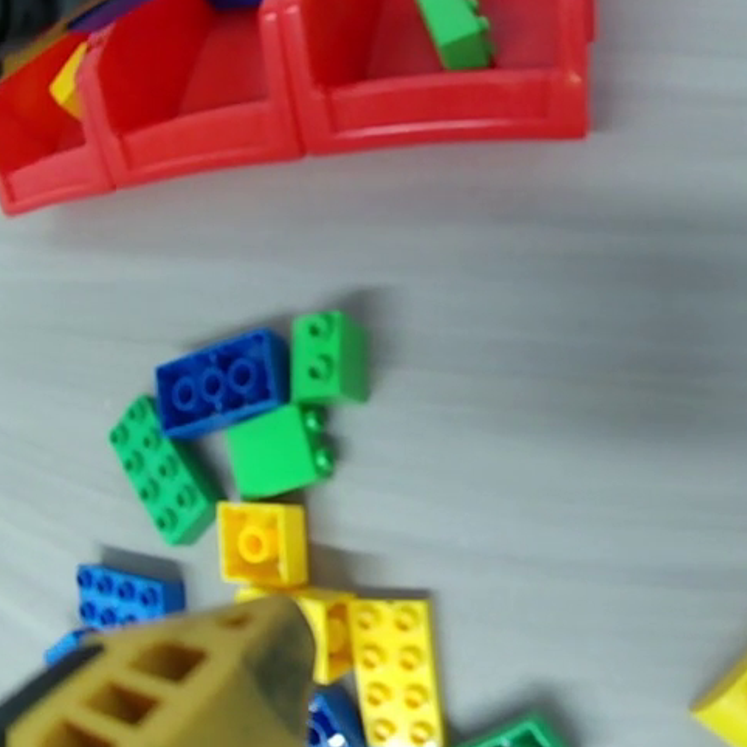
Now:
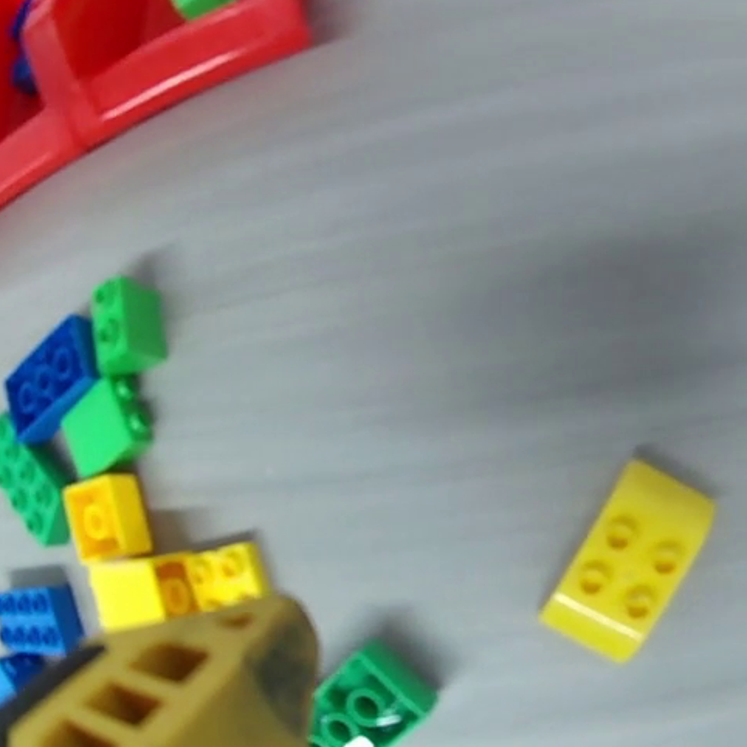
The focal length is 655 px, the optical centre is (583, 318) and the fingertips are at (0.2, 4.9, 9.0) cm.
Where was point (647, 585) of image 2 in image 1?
out of view
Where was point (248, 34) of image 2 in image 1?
[529, 109]
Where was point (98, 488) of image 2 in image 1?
[264, 514]
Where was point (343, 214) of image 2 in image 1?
[587, 315]
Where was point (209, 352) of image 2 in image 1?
[413, 408]
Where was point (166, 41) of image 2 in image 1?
[431, 82]
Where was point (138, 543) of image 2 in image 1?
[297, 574]
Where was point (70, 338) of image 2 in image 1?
[260, 355]
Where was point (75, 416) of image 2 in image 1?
[245, 430]
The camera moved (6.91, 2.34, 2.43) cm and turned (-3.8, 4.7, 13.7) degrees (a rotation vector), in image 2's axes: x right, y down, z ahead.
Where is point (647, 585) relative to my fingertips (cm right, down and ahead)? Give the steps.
In image 1: out of view, so can't triangulate
Depth ~ 18.0 cm
Right of the camera ~ 1.9 cm
Down from the camera ~ 7.9 cm
From the fingertips = (right, down, depth) - fingertips = (1.9, 7.9, 18.0) - (0.2, 4.9, 9.0) = (1.7, 3.0, 9.0) cm
Between the fingers? no
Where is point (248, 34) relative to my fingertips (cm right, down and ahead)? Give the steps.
In image 1: (529, 109)
Lens distortion: too large to triangulate
Depth ~ 20.6 cm
Right of the camera ~ -12.9 cm
Down from the camera ~ -10.9 cm
From the fingertips = (right, down, depth) - fingertips = (-12.9, -10.9, 20.6) - (0.2, 4.9, 9.0) = (-13.1, -15.8, 11.6) cm
Between the fingers? no
